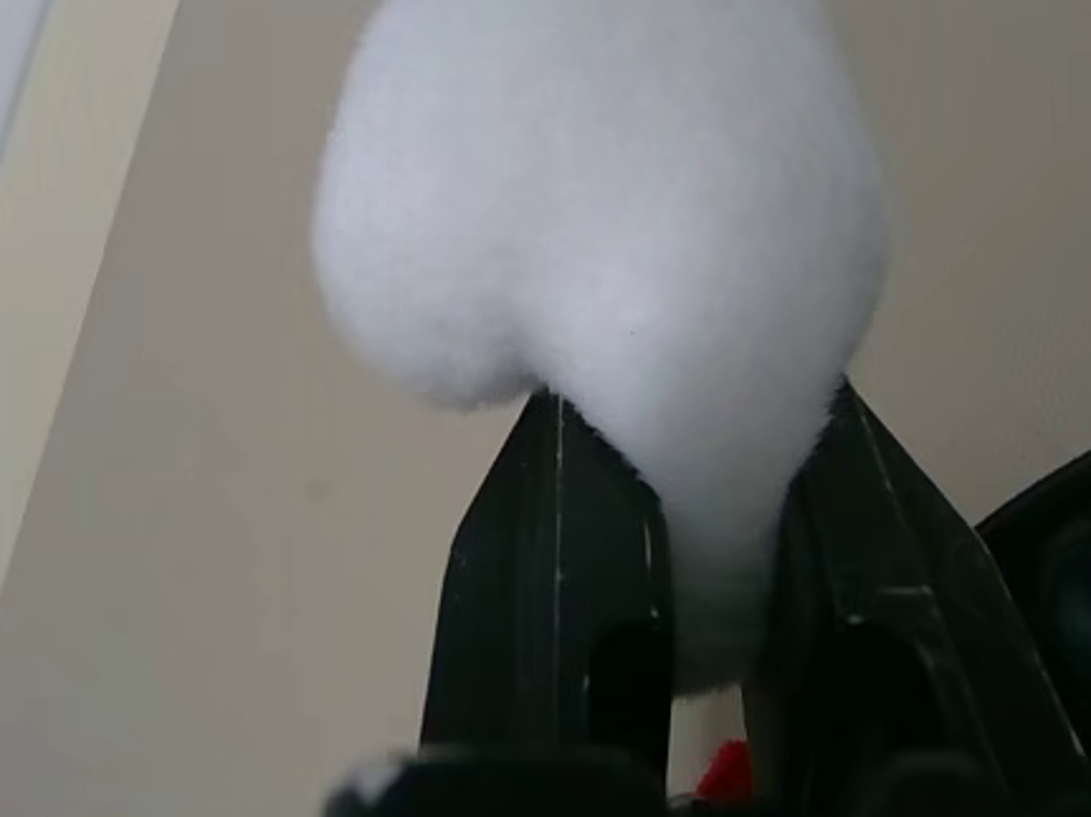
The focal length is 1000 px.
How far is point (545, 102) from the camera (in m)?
0.068
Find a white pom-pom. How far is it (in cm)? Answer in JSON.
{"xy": [603, 175], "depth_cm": 6.7}
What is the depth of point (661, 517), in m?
0.063
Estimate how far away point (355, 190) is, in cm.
7.4
